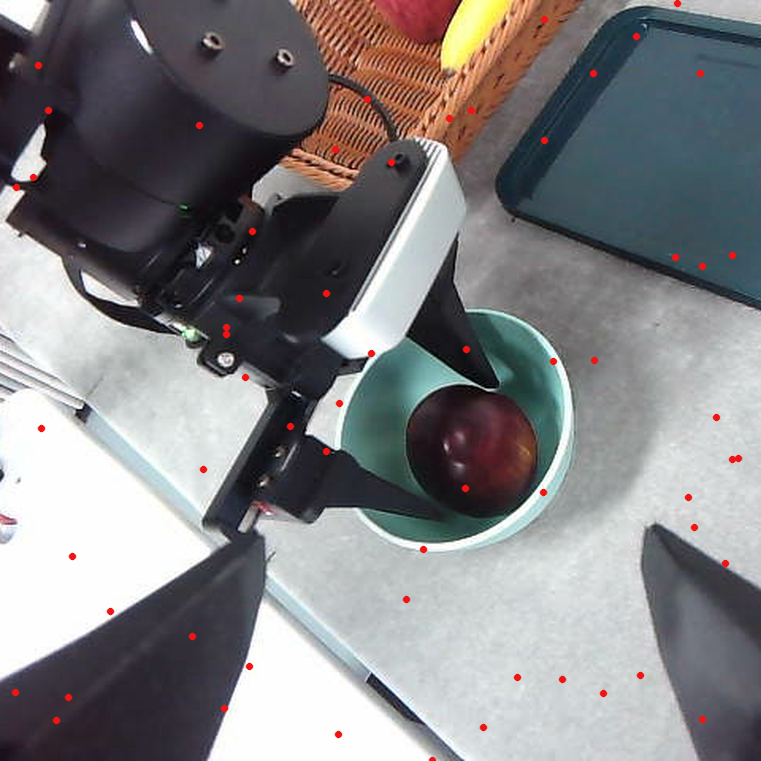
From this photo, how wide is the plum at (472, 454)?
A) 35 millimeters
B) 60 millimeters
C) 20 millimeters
B)
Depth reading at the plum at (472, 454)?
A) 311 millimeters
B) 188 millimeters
A)
